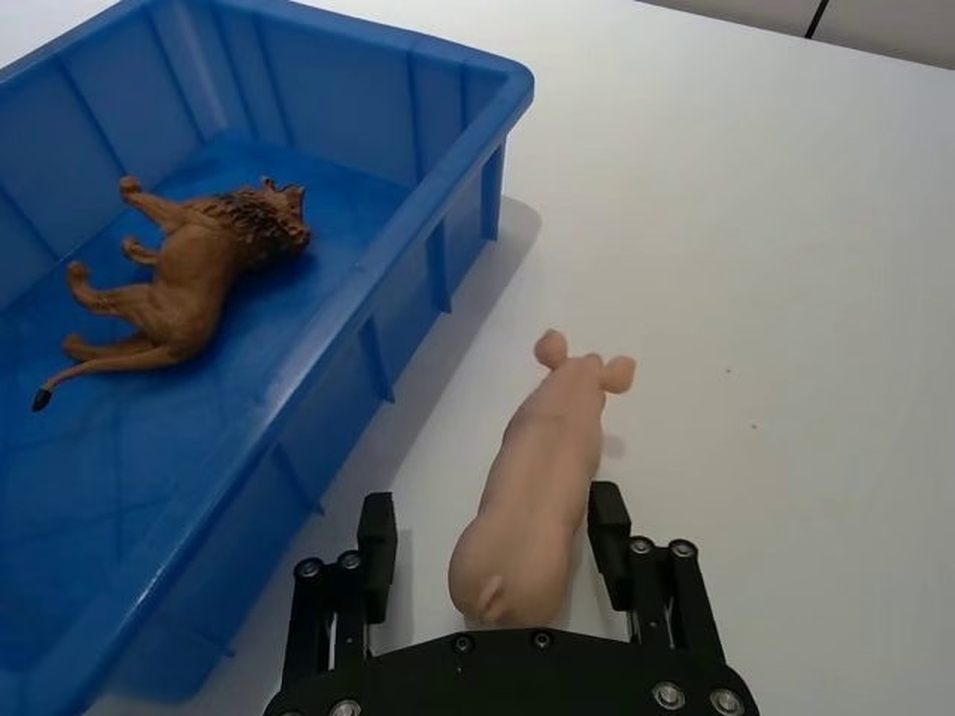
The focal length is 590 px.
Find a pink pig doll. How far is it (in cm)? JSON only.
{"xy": [540, 470], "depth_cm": 15.8}
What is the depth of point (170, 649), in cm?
14.3
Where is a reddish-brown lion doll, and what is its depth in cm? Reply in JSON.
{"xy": [185, 275], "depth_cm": 22.0}
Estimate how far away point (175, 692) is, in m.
0.155
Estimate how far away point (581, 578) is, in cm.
18.8
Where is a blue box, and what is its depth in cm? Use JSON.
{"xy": [433, 254], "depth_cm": 21.3}
